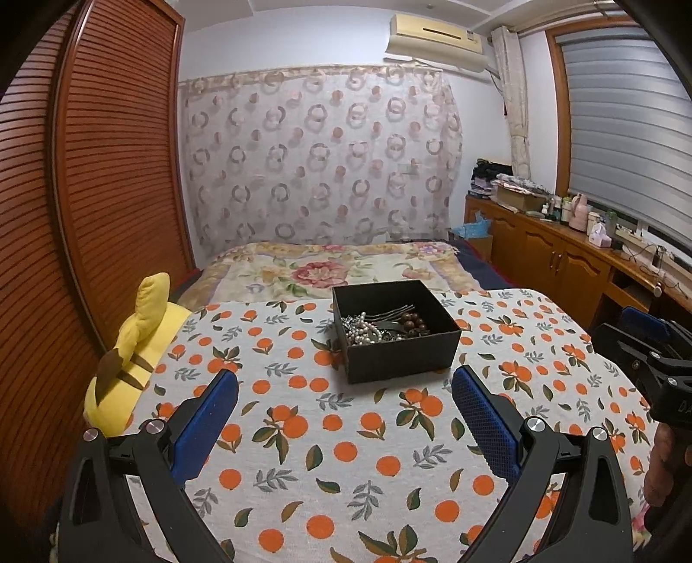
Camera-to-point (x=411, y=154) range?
roughly 6.3 ft
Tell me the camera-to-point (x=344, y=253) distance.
roughly 4.7 ft
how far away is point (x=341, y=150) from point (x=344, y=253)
roughly 3.4 ft
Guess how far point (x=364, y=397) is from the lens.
roughly 0.9 ft
